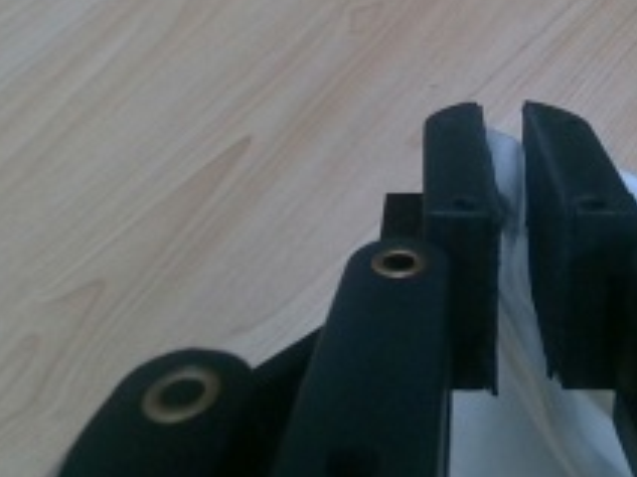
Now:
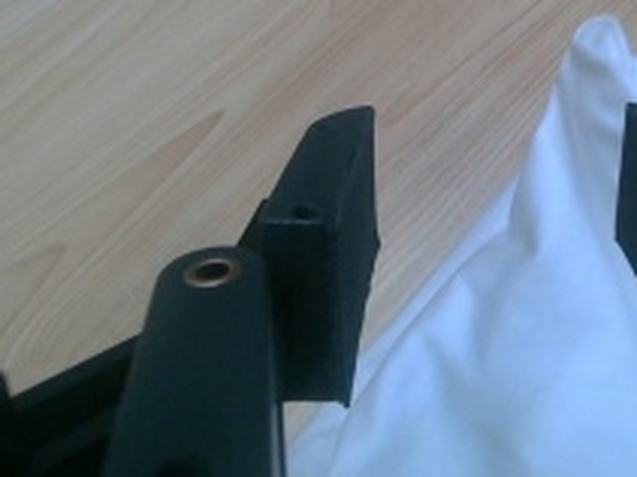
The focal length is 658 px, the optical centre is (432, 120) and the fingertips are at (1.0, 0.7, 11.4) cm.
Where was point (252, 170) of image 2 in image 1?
[283, 198]
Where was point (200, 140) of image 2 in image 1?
[231, 167]
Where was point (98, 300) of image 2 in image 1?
[142, 335]
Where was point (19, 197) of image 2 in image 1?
[55, 230]
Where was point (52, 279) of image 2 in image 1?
[95, 314]
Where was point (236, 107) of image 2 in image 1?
[264, 132]
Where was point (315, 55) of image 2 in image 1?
[338, 76]
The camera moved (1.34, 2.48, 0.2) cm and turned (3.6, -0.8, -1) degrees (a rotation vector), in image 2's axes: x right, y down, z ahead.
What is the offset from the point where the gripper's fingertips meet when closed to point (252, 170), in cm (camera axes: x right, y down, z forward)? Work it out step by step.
In image 1: (283, 198)
Lens distortion: small
With the camera's turn undone = (283, 198) rotated by (-3.6, 0.8, 1) degrees = (290, 237)
Parallax in y = 237 − 170 = 67 px
Pixels from centre = 237 − 120 = 117 px
Depth = (focal length × move down − pixels from centre × move ahead) / parallax = (658 × 2.48 − 117 × 0.2) / 67 = (1631.84 − 23.4) / 67 = 1608.44 / 67 = 24.0 cm
Right of the camera = (x − centre x) × depth / focal length = (252 − 432) × 24.0 / 658 = -6.6 cm
Down from the camera = (y − centre y) × depth / focal length = (170 − 120) × 24.0 / 658 = 1.8 cm
Offset = (right, down, depth) − fingertips = (-6.6, 1.8, 24.0) − (1.0, 0.7, 11.4) = (-7.6, 1.1, 12.6) cm
Would closing now pinch that exact spot? no
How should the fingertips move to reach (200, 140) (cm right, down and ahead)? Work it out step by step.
In image 1: (231, 167)
Lens distortion: small
With the camera's turn undone = (231, 167) rotated by (-3.6, 0.8, 1) degrees = (239, 205)
Parallax in y = 205 − 140 = 65 px
Pixels from centre = 205 − 120 = 85 px
Depth = (focal length × move down − pixels from centre × move ahead) / parallax = (658 × 2.48 − 85 × 0.2) / 65 = (1631.84 − 17) / 65 = 1614.84 / 65 = 24.8 cm
Right of the camera = (x − centre x) × depth / focal length = (200 − 432) × 24.8 / 658 = -8.7 cm
Down from the camera = (y − centre y) × depth / focal length = (140 − 120) × 24.8 / 658 = 0.8 cm
Offset = (right, down, depth) − fingertips = (-8.7, 0.8, 24.8) − (1.0, 0.7, 11.4) = (-9.7, 0.1, 13.4) cm
Would closing now pinch that exact spot? no
